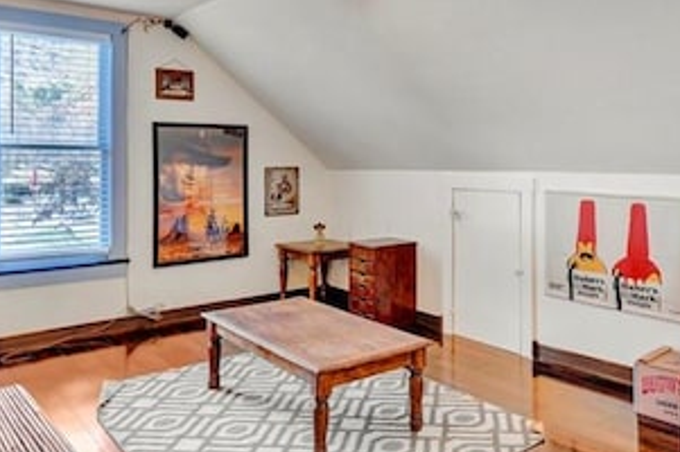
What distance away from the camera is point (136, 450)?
11.0ft

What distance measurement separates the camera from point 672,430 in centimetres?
306

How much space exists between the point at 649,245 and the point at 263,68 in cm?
331

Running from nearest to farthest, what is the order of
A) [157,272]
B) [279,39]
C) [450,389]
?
[450,389]
[279,39]
[157,272]

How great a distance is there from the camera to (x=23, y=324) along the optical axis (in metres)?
5.17

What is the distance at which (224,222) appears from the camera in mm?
5964

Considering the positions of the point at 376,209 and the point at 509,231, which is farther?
the point at 376,209

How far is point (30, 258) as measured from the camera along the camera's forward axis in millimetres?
5147

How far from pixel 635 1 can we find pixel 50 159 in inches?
170

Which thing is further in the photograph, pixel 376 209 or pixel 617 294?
pixel 376 209

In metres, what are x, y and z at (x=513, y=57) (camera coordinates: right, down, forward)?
(0.96, -0.92, 3.29)

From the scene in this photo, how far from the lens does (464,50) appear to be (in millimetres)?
3499

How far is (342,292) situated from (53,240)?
2476mm

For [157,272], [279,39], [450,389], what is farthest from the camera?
[157,272]

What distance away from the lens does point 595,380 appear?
3869 millimetres

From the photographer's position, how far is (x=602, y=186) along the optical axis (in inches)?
151

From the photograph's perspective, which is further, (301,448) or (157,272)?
(157,272)

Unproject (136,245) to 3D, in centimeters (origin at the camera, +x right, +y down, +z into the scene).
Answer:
(-159, 13, 556)

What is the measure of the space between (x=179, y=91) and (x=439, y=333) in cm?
298

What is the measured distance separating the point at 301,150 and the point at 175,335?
204 centimetres

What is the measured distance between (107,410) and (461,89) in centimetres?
275

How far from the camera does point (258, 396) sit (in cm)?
395

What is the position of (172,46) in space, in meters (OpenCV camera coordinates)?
(-1.35, -1.53, 5.53)
